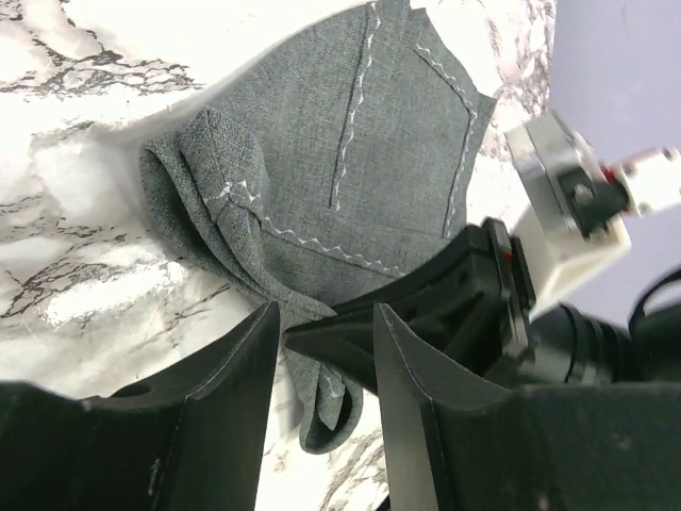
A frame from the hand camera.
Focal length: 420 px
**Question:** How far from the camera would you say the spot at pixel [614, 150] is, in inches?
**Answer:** Maybe 22.6 inches.

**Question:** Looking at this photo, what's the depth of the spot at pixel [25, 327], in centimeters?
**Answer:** Somewhere near 15.4 centimeters.

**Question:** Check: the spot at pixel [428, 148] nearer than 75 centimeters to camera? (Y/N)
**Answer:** Y

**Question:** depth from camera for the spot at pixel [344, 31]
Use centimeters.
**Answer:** Around 24.9 centimeters.

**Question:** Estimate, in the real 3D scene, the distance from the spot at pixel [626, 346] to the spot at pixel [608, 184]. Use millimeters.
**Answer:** Looks like 93 millimeters.

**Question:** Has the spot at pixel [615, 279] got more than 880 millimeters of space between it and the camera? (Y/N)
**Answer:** N

